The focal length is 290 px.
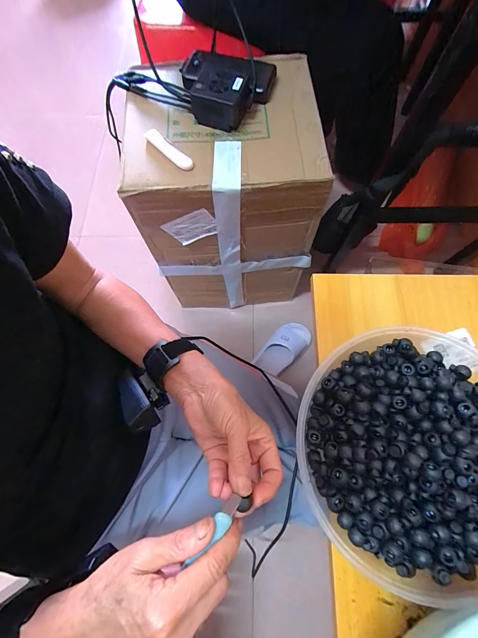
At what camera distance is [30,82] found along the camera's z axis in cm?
133.5

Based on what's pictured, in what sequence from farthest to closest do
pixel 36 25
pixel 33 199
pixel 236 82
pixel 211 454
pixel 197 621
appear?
pixel 36 25
pixel 236 82
pixel 211 454
pixel 33 199
pixel 197 621

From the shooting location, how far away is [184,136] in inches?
18.39

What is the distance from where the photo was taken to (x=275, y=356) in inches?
32.27

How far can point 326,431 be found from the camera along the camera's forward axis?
292 millimetres

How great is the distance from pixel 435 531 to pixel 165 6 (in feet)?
3.050

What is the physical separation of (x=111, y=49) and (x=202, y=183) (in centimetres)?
123.1

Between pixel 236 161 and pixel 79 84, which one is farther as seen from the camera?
pixel 79 84

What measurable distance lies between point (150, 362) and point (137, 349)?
1.06 inches

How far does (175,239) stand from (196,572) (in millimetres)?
502

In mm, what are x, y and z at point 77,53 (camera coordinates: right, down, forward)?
(-699, -1151, 1258)

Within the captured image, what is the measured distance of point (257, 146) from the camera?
1.528ft

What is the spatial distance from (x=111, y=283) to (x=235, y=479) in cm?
25.1

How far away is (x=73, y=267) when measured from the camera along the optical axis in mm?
303

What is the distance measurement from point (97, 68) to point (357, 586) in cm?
177.2

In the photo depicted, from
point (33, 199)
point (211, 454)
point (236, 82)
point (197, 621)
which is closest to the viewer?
point (197, 621)

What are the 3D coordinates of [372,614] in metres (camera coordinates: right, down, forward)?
(0.121, 0.266, 0.262)

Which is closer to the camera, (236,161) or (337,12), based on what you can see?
(337,12)

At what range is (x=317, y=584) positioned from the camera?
657 millimetres

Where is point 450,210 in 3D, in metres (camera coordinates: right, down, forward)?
(0.459, -0.235, 0.631)

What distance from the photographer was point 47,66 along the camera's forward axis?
4.292 ft

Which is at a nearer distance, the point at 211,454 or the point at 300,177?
the point at 211,454

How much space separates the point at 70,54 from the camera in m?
1.270
